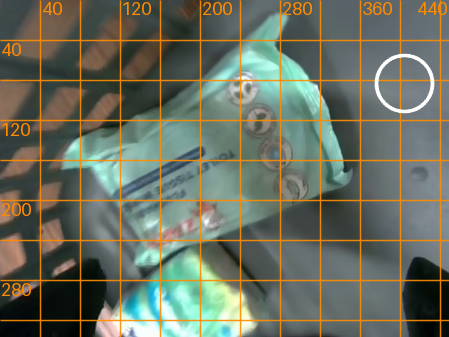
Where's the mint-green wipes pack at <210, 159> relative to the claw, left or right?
Left
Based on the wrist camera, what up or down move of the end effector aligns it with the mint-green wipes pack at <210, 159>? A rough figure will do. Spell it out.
Up nineteen millimetres
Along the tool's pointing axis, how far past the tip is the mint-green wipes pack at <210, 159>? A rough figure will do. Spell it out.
Forty-eight millimetres
